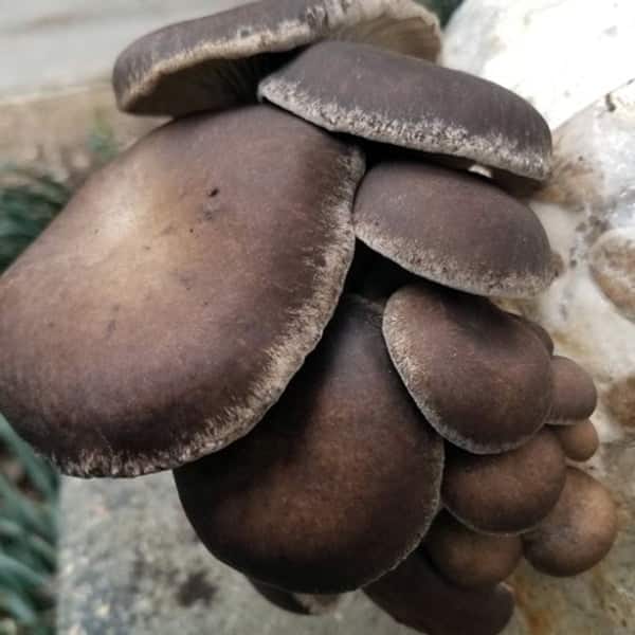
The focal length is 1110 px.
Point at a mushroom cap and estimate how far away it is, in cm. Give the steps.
Location: (323, 472)
Edges: (251, 576), (393, 370)
Span in the image = √((393 - 251)² + (576 - 370)²) = 250 px
Actual span ≈ 5.5 cm
Depth = focal length × actual span / span in the image = 1110 × 5.5 / 250 = 24.4 cm
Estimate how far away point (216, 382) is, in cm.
22.7
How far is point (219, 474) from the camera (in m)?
0.25
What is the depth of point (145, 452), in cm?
23.0
